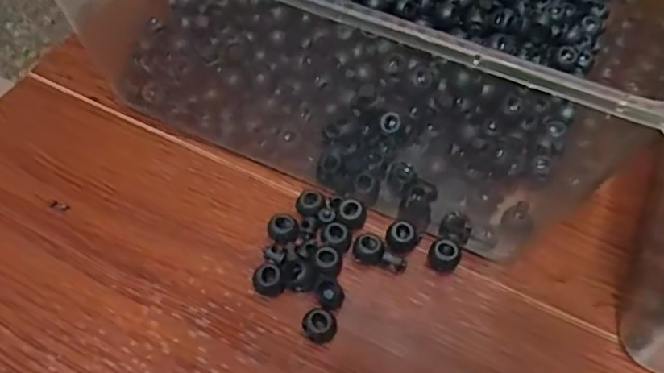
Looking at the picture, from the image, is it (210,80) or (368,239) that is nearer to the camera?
(368,239)

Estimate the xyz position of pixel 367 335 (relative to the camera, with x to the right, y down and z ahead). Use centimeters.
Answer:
(1.7, 7.1, 29.9)

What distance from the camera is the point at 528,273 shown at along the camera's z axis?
0.32 metres

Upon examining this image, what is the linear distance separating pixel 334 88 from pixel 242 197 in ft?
0.27

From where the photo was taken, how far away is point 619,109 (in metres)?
0.19

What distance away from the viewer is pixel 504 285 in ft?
1.04

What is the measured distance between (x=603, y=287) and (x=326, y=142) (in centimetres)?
16.0

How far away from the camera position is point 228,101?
35.6cm

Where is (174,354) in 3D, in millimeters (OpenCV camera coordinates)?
(-73, 78, 289)

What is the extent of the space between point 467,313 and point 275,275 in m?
0.10

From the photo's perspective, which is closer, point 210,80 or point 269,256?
point 269,256

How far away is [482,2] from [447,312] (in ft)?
0.66

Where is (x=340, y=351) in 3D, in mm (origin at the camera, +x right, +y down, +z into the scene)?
(4, 77, 292)

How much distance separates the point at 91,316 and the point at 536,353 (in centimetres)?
21.3

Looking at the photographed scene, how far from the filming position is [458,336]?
304mm

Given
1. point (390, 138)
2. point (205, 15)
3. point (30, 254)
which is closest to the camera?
point (30, 254)

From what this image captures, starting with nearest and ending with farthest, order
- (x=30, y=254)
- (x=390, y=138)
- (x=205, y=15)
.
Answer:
(x=30, y=254) < (x=390, y=138) < (x=205, y=15)

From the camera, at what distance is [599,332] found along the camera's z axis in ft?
0.99

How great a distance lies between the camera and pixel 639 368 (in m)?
0.29

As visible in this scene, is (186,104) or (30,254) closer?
(30,254)

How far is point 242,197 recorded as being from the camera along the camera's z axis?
1.110ft

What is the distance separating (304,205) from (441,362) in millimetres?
104

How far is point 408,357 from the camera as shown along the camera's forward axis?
0.29 meters
